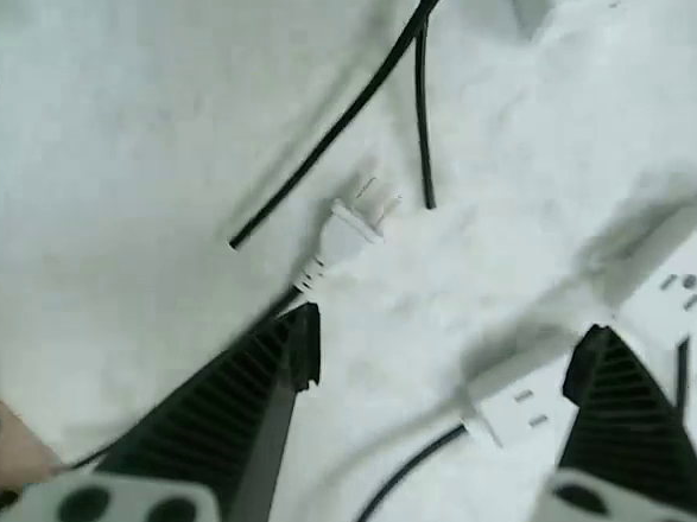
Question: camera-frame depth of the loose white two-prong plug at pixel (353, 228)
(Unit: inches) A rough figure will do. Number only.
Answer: 9

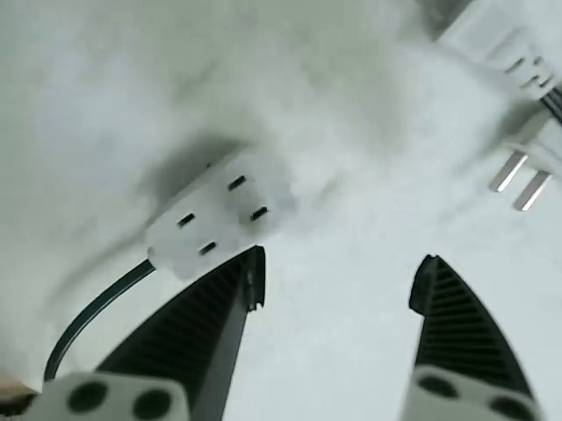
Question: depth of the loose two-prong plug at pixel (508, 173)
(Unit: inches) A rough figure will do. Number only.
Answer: 6

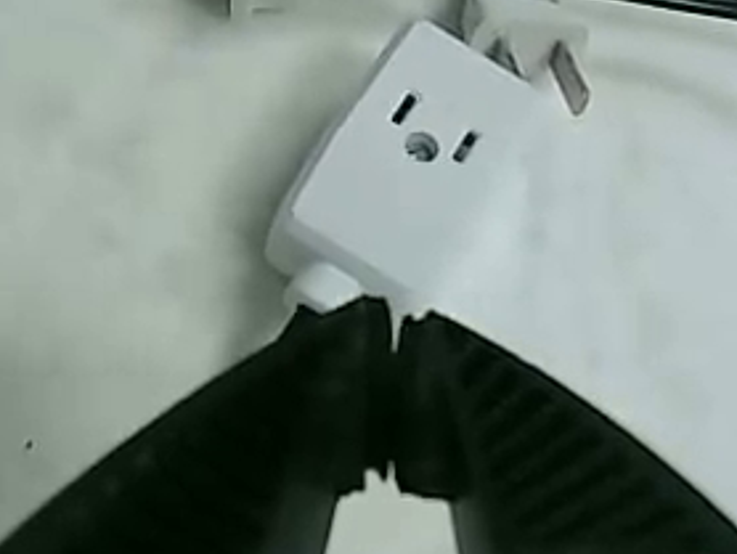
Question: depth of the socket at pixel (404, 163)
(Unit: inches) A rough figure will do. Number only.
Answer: 9

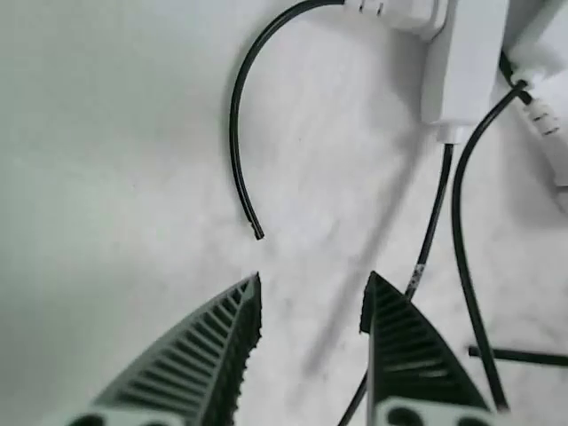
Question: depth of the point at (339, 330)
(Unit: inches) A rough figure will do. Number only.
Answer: 7

